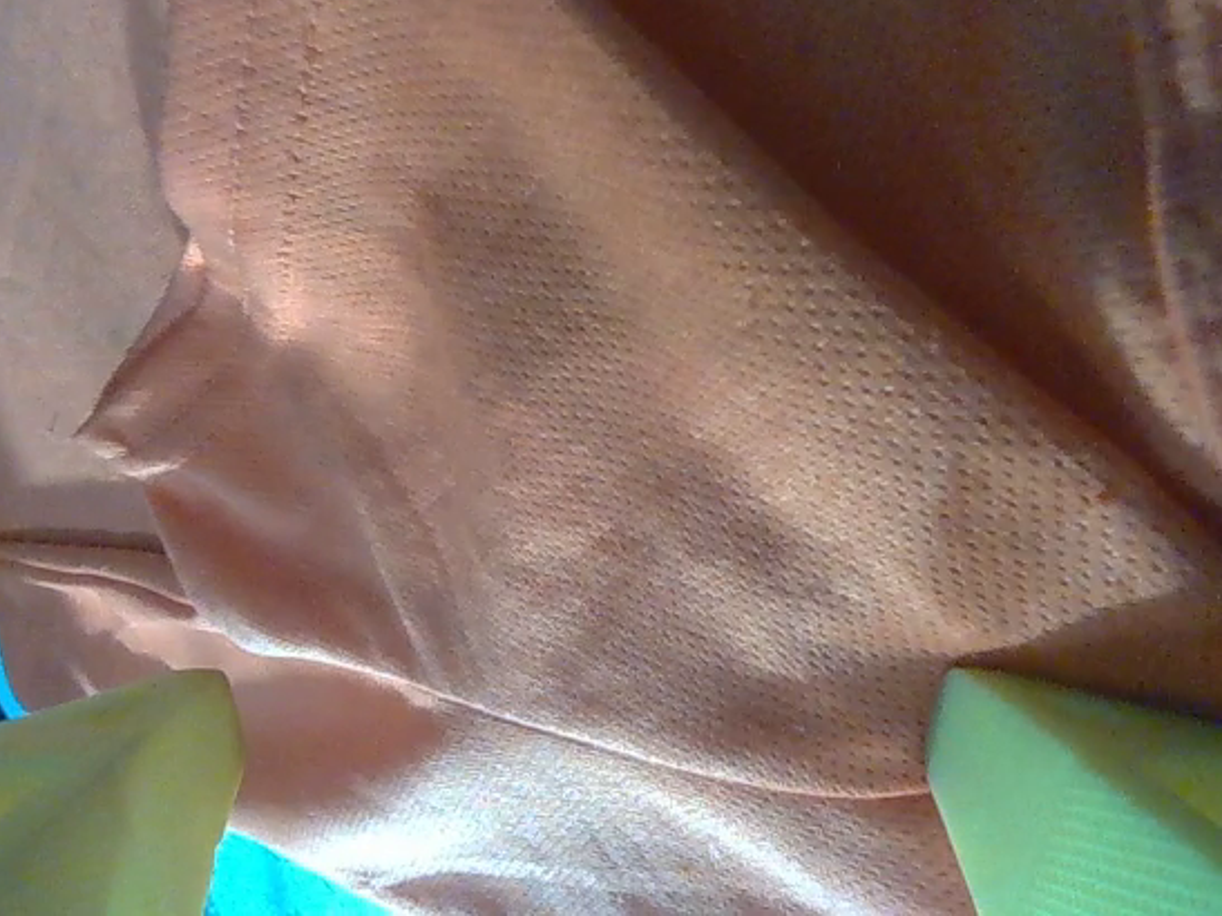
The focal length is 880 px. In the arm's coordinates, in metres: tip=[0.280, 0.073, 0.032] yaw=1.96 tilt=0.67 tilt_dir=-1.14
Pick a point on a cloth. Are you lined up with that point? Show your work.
Cloth: at (642, 403)
Going straight down, the gripper lands at: (677, 623)
Gap right in the image ≈ -0.006 m
Gap up in the image ≈ 0.026 m
Image right, in the arm's axes = (cos(yaw), sin(yaw)) = (cos(1.96), sin(1.96)) = (-0.379, 0.925)
Image up, in the arm's axes = (-sin(yaw), cos(yaw)) = (-0.925, -0.379)
Move = gap right × image right + gap up × image up = -0.006 × (-0.379, 0.925) + 0.026 × (-0.925, -0.379) = (-0.022, -0.015) m
Target = tip + move = (0.280, 0.073) + (-0.022, -0.015) = (0.258, 0.058) m
Length of the move = √((-0.022)² + (-0.015)²) = 0.027 m
Lined up (within 0.02 m)? 0.027 ≥ 0.02, so no
